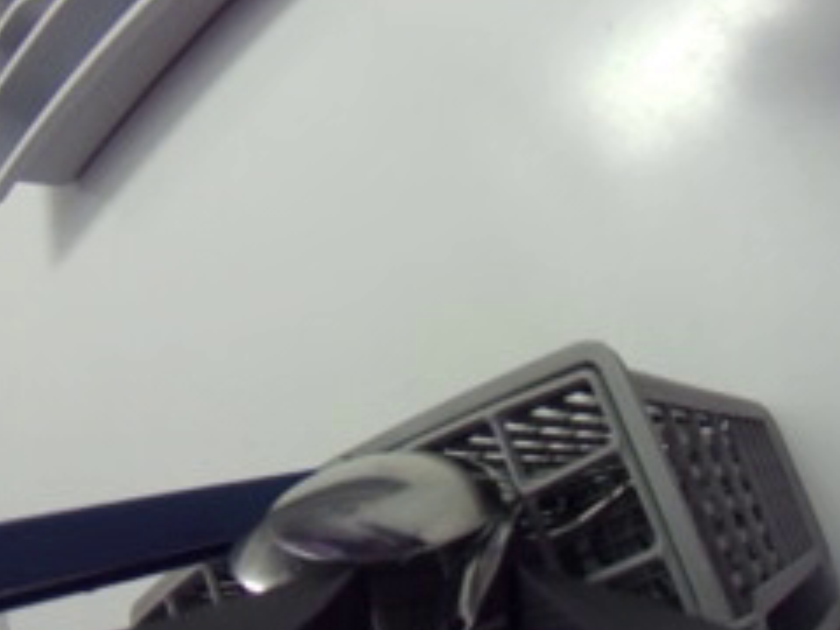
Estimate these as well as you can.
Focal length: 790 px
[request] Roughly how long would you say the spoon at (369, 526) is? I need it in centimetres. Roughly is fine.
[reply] 4 centimetres
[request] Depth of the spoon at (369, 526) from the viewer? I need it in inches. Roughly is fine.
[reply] 4 inches
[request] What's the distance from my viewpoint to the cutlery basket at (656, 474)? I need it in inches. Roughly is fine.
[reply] 5 inches
